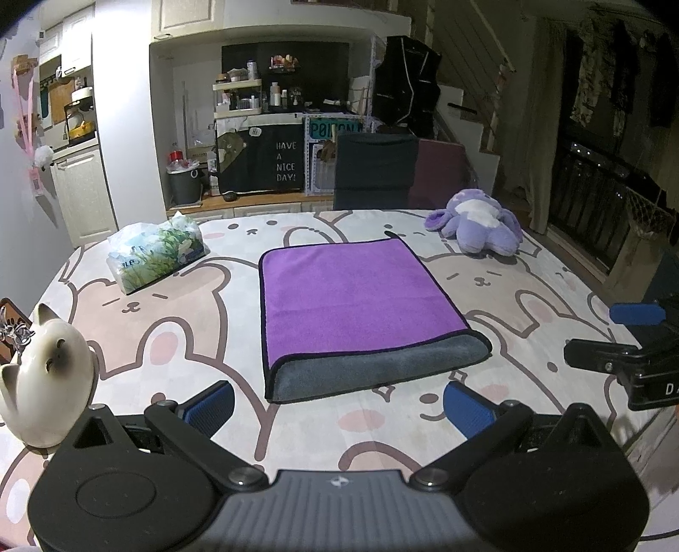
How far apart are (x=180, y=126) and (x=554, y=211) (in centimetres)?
345.0

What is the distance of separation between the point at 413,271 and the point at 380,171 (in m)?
0.92

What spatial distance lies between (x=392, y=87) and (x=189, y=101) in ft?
4.95

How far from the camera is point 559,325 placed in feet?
1.52

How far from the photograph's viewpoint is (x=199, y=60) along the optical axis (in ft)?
5.36

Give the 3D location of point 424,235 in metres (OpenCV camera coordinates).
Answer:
(0.193, -0.167, 0.678)

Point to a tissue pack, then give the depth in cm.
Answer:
(155,257), 47.5 cm

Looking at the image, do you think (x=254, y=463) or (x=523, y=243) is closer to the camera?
(x=254, y=463)

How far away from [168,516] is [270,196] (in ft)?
7.60

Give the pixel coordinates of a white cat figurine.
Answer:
(44, 374)

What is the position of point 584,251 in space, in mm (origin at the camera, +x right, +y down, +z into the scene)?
(2240, -532, 2211)

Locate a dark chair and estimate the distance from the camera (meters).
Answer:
(374, 169), 1.280 meters

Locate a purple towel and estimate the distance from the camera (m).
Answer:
(352, 292), 0.492 m

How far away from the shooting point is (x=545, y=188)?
241.2cm

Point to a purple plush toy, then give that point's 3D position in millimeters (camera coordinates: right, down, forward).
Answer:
(477, 226), at (288, -172, 598)

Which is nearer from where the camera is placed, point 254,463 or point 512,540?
point 512,540

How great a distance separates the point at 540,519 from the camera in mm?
39

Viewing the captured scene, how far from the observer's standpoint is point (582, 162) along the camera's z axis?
6.618ft

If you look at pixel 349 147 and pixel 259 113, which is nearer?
pixel 349 147

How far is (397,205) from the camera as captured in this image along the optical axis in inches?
56.56

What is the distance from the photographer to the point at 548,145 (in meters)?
2.18

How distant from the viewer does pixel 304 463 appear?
0.936 ft

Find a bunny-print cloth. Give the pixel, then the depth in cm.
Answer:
[178,339], 40.1 cm
